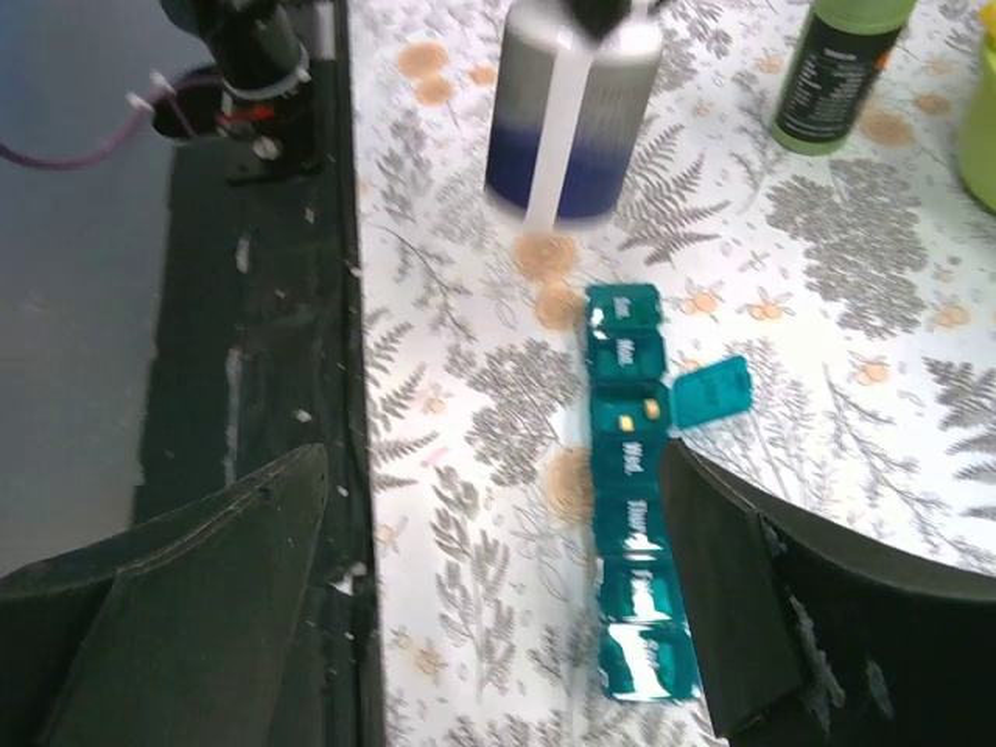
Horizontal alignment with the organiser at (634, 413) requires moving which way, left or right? right
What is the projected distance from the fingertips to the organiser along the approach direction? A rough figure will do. about 0.10 m
